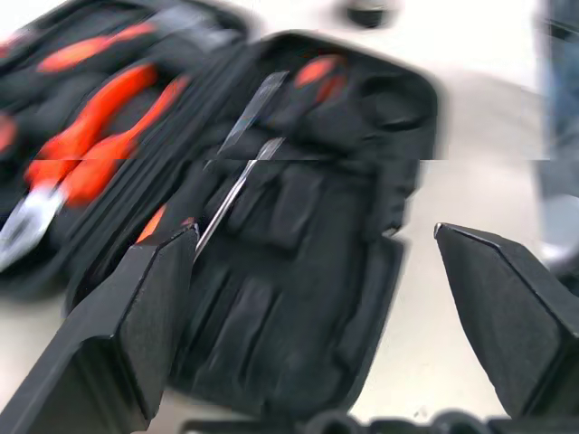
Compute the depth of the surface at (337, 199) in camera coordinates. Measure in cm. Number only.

22

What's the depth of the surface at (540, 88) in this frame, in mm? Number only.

319

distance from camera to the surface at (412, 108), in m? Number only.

0.25

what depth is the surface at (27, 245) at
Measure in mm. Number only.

171

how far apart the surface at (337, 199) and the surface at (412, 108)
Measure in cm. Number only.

9

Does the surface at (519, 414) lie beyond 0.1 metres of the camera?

Nope

